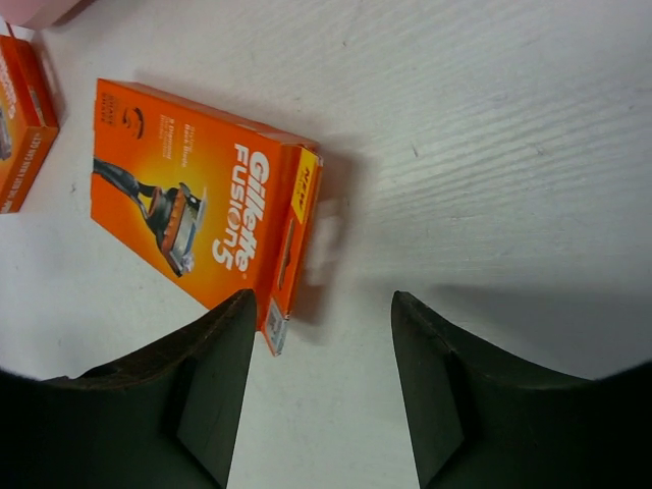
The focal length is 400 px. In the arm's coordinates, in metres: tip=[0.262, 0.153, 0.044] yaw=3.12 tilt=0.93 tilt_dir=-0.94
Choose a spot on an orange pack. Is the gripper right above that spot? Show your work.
Orange pack: pixel (28, 119)
Where the gripper would land: (373, 273)
Offset right in the picture ≈ -0.336 m
Offset up in the picture ≈ 0.089 m
Picture right, in the arm's axes = (cos(yaw), sin(yaw)) = (cos(3.12), sin(3.12)) = (-1.000, 0.022)
Picture up, in the arm's axes = (-sin(yaw), cos(yaw)) = (-0.022, -1.000)
Move = offset right * picture right + offset up * picture up = -0.336 * (-1.000, 0.022) + 0.089 * (-0.022, -1.000) = (0.334, -0.096) m
New position = tip + move = (0.262, 0.153) + (0.334, -0.096) = (0.596, 0.057) m
Length of the move = sqrt(0.334^2 + (-0.096)^2) = 0.348 m
Lined up (within 0.02 m)? 0.348 >= 0.02, so no
